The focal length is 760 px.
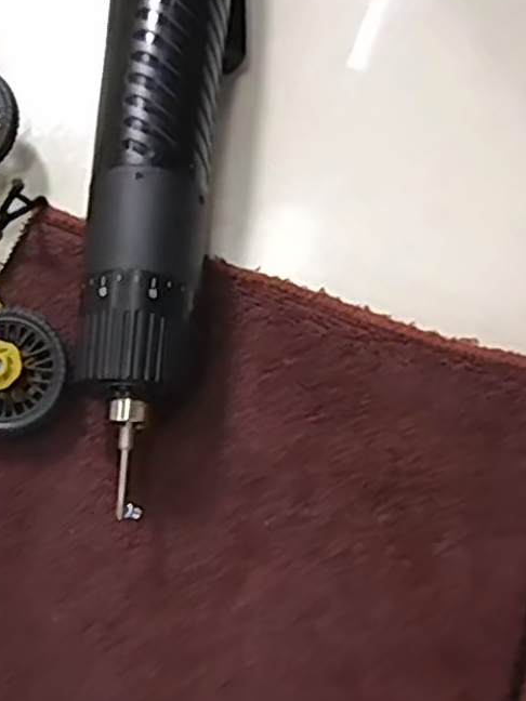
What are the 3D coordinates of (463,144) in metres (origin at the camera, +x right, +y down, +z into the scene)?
(0.068, -0.069, 0.267)

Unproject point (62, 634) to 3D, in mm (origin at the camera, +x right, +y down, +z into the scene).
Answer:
(-59, 84, 216)

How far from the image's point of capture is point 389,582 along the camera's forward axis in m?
0.217

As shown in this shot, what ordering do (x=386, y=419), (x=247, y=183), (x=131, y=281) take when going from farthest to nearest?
(x=247, y=183)
(x=386, y=419)
(x=131, y=281)

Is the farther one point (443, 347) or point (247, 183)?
point (247, 183)

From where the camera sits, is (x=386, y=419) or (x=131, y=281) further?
(x=386, y=419)

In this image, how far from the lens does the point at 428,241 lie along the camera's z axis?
0.848 feet

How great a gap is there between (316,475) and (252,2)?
167mm

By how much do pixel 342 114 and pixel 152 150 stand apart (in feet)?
0.268

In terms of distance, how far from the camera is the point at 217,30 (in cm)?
24.2

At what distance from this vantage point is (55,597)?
0.219m

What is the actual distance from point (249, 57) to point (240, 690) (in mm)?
207

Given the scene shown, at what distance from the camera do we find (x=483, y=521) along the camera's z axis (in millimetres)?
222

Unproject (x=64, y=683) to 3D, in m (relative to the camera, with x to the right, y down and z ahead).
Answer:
(-0.058, 0.097, 0.211)

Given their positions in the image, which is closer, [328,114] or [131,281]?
[131,281]

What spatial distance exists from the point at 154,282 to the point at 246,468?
0.201 ft

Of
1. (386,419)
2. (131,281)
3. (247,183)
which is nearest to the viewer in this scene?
(131,281)

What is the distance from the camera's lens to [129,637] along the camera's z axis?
0.216 meters

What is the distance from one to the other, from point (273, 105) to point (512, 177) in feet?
0.277

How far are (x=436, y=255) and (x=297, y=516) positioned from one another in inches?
3.91

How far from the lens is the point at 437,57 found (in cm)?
27.4

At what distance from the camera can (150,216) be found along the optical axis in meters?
0.214

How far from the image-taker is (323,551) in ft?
0.723
